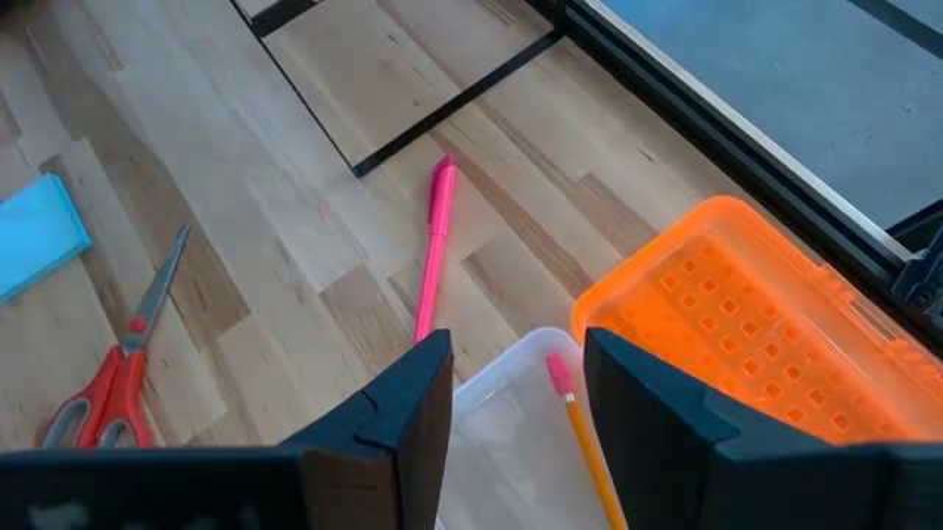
To close the gap between the red-handled scissors seen at (103,407) and the pink-red marker seen at (444,174) by moving only the pink-red marker seen at (444,174), which way should the arm slide it in the image, left or right? Answer: left
To shift a zoomed-in viewing window from the red-handled scissors seen at (103,407) over to the orange lid seen at (718,296), would the window move right or left? Answer: right
For a loop over y counting down from height-1 in top-left-origin pixel coordinates, which is reached first, the pink-red marker seen at (444,174) or the pencil seen at (557,368)? Answer: the pencil
To separate the pencil seen at (557,368) from the orange lid seen at (718,296) by inserting the gripper between them, on which side of the orange lid seen at (718,296) does it enter in the image, left or right? Answer: left
